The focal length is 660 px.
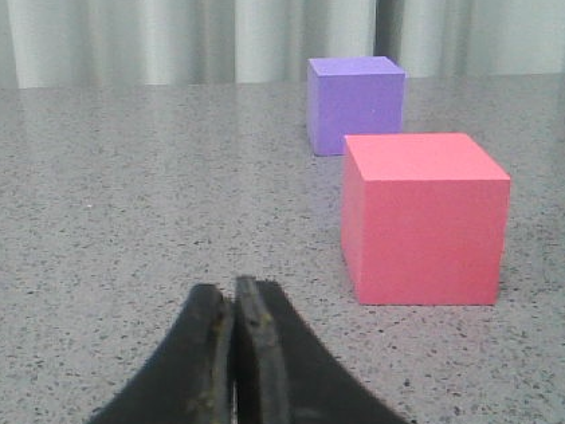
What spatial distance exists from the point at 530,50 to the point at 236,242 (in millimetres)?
506

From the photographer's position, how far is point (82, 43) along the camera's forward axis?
0.692m

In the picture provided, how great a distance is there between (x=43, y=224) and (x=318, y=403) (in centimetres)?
32.9

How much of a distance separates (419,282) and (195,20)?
484mm

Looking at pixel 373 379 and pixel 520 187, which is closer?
pixel 373 379

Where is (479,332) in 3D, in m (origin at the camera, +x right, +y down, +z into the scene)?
(0.081, 0.050, 0.286)

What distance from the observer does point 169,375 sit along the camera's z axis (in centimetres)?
8.7

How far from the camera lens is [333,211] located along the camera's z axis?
39.5cm

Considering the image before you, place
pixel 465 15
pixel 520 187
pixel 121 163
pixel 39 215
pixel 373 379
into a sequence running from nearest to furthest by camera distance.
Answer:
1. pixel 373 379
2. pixel 39 215
3. pixel 520 187
4. pixel 121 163
5. pixel 465 15

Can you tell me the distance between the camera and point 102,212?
1.283 feet

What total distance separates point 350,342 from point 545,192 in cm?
20.8

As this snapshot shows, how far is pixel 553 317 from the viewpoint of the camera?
0.297m

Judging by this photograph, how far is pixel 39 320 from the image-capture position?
28.7cm

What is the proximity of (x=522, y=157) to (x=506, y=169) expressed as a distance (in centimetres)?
3.0

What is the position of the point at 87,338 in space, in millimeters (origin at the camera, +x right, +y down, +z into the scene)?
(-82, 53, 275)

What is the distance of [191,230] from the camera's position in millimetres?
369

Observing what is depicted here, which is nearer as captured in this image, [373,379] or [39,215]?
[373,379]

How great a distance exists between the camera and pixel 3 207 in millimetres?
398

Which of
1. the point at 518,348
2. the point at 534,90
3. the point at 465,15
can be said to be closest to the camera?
the point at 518,348

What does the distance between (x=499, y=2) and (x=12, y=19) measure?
510 millimetres

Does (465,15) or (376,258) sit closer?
(376,258)

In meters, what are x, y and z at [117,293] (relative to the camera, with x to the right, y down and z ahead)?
(-0.078, 0.038, 0.308)

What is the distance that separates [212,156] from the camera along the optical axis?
0.483 meters
